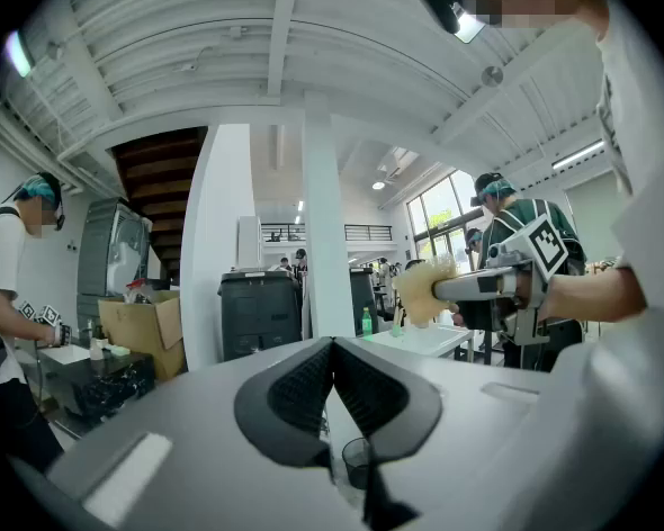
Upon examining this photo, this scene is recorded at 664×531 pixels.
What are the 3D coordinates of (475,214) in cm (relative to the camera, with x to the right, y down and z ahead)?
(461.2, -160.8, 432.8)

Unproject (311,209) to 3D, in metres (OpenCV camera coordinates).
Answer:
(-0.124, -0.329, 0.967)

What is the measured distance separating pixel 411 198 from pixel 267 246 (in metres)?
5.88

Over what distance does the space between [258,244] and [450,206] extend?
6215 mm

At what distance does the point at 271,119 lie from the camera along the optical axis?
1.17m

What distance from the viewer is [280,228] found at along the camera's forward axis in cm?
594.7

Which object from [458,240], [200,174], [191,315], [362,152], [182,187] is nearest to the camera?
[191,315]

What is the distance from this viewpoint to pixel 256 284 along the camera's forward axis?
1119 mm

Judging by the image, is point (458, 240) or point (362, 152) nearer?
point (362, 152)

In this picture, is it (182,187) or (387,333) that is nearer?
(387,333)

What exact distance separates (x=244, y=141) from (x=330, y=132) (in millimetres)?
2031

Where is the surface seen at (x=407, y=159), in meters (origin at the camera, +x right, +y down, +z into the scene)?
(2.442, -3.414, 4.604)

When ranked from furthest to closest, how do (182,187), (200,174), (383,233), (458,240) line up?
(383,233) → (458,240) → (182,187) → (200,174)

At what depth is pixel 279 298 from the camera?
3.819 feet

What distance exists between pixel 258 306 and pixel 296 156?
4.29m

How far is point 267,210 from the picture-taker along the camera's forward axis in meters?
5.47

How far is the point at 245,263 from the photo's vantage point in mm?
2086

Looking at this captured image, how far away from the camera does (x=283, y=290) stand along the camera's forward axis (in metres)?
1.18

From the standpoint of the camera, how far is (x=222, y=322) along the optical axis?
1.07 metres

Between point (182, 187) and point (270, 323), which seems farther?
point (182, 187)

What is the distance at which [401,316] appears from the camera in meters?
1.16

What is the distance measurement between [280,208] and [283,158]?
6.300 ft

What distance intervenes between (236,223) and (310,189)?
1.64 meters
